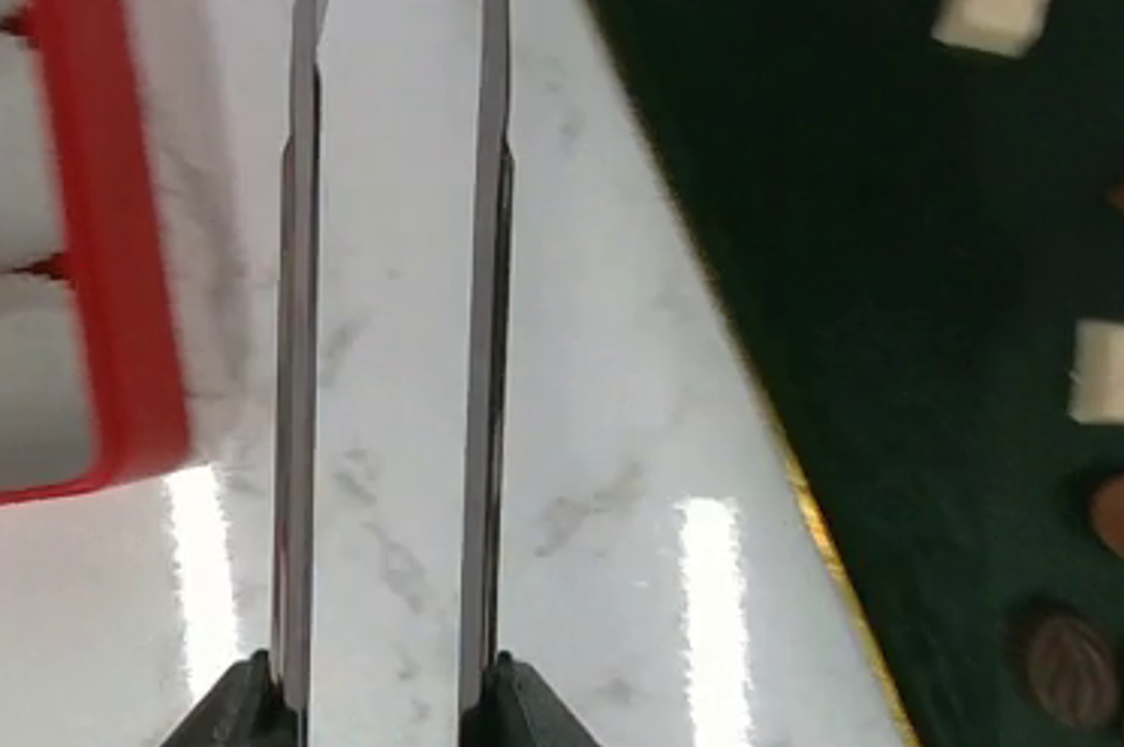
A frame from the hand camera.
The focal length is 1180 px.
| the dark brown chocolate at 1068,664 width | 0.9 inches. |
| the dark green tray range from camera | 12.4 inches. |
